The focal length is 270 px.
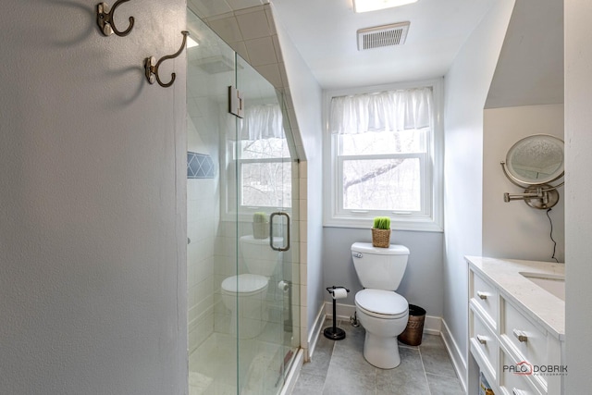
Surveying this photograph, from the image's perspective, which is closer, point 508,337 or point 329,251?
point 508,337

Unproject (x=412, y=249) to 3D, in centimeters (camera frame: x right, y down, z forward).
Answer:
(105, 47, 242)

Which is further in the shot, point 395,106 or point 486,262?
point 395,106

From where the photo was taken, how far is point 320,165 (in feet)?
8.38

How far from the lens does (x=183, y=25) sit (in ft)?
2.24

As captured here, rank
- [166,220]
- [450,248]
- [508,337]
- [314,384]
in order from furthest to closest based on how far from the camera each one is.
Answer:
[450,248] > [314,384] > [508,337] > [166,220]

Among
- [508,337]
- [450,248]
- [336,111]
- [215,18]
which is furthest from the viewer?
[336,111]

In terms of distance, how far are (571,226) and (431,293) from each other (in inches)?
76.7

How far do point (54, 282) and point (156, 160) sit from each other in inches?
11.6

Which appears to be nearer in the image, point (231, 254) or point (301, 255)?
point (231, 254)

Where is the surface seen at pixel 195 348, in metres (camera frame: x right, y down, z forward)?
(-0.49, 0.74, 1.31)

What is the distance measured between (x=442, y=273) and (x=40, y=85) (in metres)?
2.71

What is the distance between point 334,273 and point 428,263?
85 centimetres

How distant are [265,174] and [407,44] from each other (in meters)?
1.28

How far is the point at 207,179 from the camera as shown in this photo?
1.36 metres

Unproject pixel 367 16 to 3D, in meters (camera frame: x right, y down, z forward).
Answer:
(0.40, -1.01, 1.49)

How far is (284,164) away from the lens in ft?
6.11

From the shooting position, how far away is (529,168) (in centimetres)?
147

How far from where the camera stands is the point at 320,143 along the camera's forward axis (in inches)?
100

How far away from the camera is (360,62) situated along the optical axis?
203 cm

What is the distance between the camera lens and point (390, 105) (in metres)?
2.45

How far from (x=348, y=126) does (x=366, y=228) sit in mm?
990

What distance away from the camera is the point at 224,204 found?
1396 millimetres
